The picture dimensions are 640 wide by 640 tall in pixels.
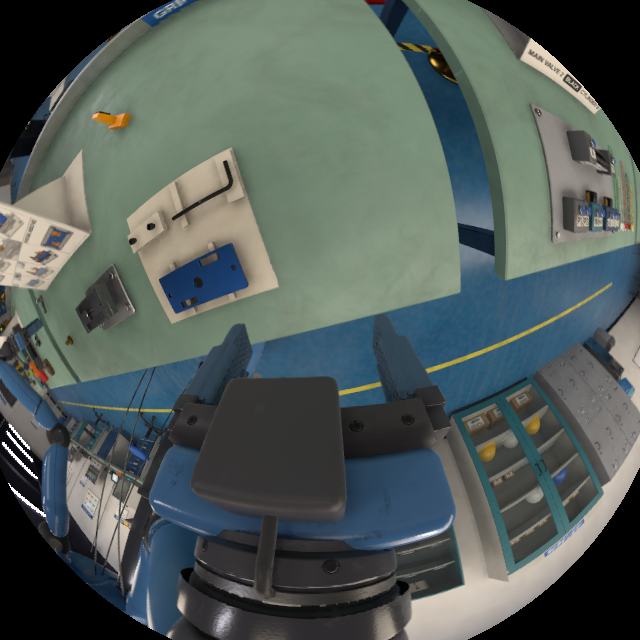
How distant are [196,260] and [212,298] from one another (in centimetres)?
5.5

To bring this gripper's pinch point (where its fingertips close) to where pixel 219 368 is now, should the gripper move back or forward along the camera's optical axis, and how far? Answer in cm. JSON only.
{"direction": "back", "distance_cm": 5.0}

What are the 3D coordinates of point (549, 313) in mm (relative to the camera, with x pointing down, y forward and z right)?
(-65, 1218, 2284)

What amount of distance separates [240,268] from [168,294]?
126mm

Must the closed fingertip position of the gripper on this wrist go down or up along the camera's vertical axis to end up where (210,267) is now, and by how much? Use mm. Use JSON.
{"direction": "up", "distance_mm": 76}

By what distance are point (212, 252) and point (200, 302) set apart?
73mm

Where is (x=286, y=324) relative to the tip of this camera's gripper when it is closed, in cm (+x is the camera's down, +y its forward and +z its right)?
(-0.5, 13.3, -3.9)

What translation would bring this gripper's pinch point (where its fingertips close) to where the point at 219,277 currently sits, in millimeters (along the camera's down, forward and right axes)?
(-64, 83, -117)

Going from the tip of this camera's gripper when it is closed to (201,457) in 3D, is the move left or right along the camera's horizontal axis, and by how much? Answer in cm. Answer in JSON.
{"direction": "left", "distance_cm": 1.7}

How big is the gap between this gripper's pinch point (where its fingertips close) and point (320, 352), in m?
1.235

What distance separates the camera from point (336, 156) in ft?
0.614

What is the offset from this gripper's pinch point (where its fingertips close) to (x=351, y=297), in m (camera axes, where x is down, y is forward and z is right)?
(-0.040, 0.114, 0.048)

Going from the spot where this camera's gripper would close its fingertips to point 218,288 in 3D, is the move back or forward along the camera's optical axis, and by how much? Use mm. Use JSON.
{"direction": "forward", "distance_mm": 90}

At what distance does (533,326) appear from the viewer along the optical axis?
1288 millimetres

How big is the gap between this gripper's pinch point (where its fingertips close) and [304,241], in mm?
130

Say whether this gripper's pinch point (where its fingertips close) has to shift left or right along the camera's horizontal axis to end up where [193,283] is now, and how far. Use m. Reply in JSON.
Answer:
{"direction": "left", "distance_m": 0.159}

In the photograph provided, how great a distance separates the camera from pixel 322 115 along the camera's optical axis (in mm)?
160

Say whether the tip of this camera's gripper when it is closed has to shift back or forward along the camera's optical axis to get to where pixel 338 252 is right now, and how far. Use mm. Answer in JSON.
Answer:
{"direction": "forward", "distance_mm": 85}

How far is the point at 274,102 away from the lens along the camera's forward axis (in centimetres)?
14.9

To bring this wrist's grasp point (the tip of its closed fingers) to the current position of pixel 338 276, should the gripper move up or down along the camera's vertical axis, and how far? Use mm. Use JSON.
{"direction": "up", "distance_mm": 65}
